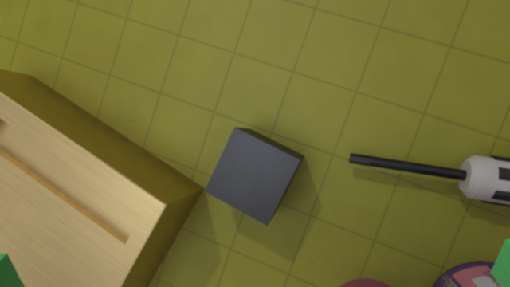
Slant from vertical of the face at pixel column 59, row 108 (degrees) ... 0
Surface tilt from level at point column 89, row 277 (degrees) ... 0
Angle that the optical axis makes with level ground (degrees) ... 78
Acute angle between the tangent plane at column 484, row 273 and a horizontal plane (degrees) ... 90
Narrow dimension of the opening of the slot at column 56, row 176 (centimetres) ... 1.6
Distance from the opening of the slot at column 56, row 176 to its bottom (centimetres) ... 0.4
